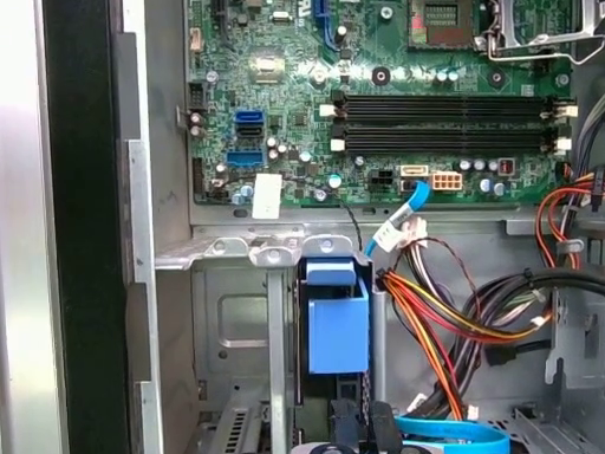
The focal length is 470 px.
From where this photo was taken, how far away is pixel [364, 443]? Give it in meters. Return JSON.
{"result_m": 0.136}

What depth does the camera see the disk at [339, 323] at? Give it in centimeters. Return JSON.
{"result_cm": 16.2}

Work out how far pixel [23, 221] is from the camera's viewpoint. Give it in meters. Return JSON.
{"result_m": 0.141}

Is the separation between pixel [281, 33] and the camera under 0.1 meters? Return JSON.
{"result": false}

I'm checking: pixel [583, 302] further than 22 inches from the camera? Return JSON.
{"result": false}

